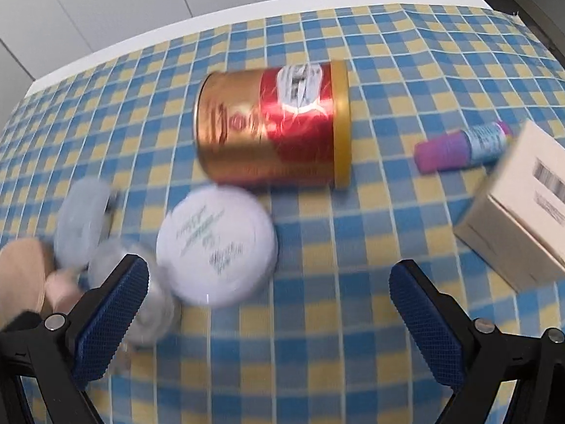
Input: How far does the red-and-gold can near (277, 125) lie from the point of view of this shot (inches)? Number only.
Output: 4.4
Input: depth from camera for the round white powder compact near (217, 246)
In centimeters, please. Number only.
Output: 12.8
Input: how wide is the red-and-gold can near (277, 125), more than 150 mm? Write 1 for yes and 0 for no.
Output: 0
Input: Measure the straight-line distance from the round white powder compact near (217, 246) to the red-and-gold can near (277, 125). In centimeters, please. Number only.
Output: 5.8
